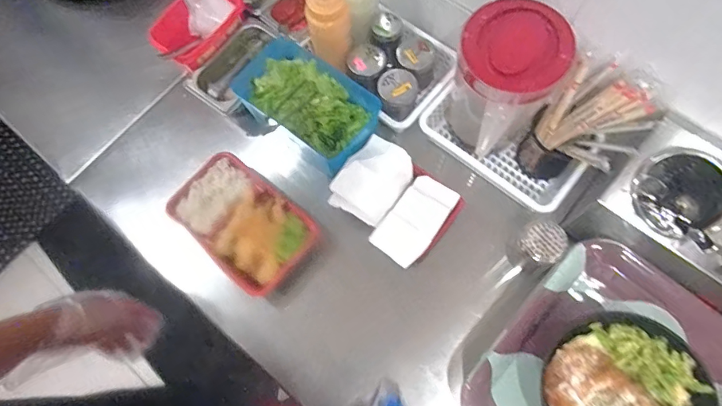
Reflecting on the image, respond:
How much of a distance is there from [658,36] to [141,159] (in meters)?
0.806

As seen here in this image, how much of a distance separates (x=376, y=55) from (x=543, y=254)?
40.6 centimetres

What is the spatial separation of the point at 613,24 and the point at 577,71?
65 mm

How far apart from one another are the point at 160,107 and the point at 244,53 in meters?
0.178

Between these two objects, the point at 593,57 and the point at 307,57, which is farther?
the point at 307,57

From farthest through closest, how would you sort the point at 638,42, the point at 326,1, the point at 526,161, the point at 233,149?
1. the point at 233,149
2. the point at 526,161
3. the point at 326,1
4. the point at 638,42

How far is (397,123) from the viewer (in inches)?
27.38

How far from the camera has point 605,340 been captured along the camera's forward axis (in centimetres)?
51.6

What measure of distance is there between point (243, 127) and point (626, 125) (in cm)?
59.2

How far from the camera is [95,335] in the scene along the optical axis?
22.38 inches

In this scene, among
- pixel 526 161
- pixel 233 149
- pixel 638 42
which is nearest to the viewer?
pixel 638 42

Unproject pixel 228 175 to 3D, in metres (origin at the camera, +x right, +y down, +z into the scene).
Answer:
(-0.212, -0.044, 0.715)

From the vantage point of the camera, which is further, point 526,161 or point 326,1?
point 526,161

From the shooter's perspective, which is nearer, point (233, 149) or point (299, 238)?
point (299, 238)

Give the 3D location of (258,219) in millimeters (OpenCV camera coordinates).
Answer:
(-160, 26, 691)

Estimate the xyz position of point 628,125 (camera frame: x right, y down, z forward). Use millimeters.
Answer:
(346, -100, 577)

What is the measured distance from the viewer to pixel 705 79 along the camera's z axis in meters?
0.536

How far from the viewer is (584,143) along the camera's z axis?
2.042 ft

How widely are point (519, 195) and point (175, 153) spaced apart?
0.599 meters

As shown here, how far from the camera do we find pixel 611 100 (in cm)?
57.3

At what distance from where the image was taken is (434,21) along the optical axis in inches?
30.27

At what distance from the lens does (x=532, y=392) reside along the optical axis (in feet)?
1.802

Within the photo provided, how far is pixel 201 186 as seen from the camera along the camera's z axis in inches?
28.10
